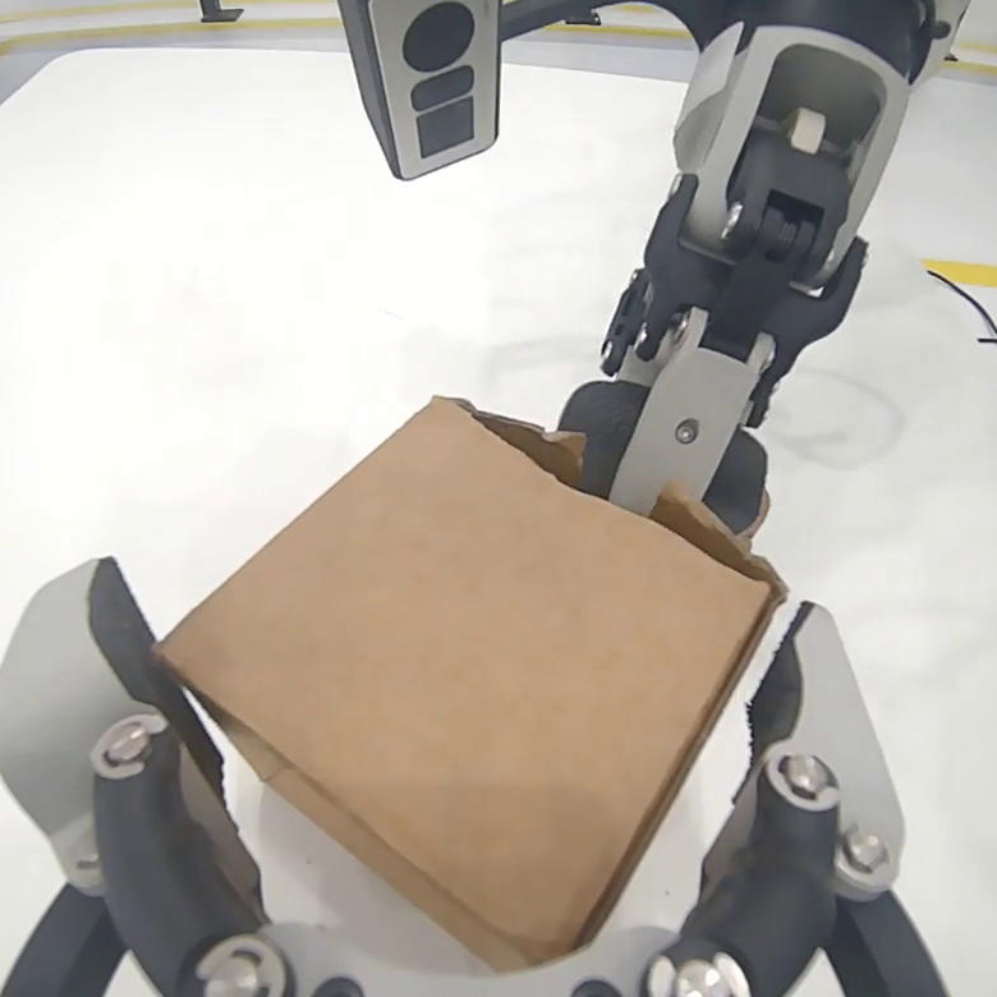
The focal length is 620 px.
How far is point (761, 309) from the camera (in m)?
0.131
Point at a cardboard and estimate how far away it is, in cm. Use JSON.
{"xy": [478, 667], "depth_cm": 10.1}
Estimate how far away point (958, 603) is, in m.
0.212
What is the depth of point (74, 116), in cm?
38.7
